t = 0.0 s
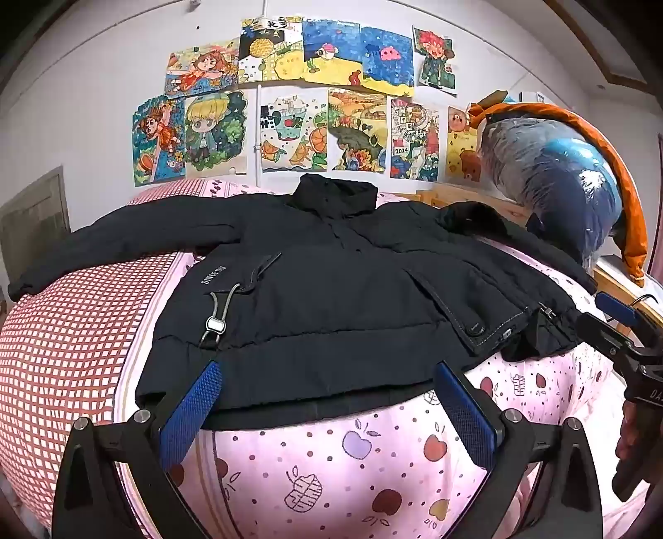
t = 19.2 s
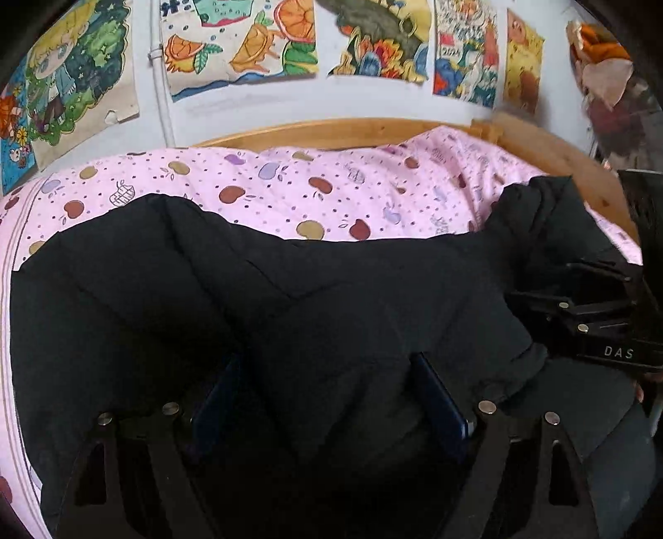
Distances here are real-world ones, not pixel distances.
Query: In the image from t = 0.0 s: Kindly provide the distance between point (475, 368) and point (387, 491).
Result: ~0.119 m
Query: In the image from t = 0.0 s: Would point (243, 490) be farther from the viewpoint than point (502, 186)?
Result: no
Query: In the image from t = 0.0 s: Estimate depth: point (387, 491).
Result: ~0.094 m
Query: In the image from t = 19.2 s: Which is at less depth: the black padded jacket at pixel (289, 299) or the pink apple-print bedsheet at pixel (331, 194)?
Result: the black padded jacket
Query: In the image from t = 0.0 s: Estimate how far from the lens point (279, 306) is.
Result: ~0.170 m
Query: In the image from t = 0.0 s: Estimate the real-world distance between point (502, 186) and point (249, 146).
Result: ~0.932 m
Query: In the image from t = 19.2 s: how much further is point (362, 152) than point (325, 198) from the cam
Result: ~0.068 m
